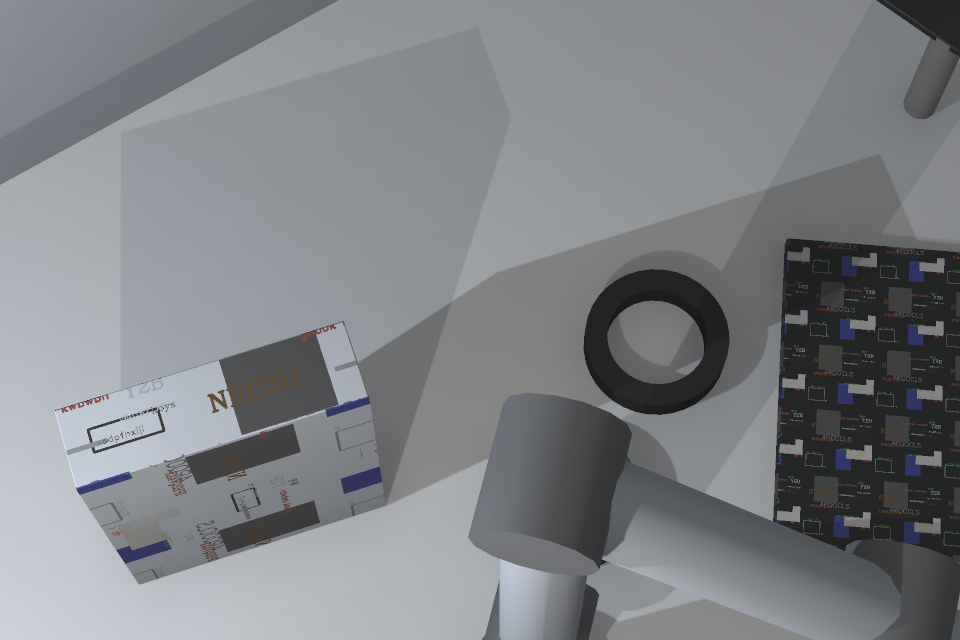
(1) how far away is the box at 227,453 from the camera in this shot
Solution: Maybe 1.37 metres.
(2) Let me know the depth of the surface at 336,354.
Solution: It's roughly 1.37 metres from the lens.
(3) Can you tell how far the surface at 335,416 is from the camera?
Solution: The camera is 1.37 metres from the surface at 335,416.
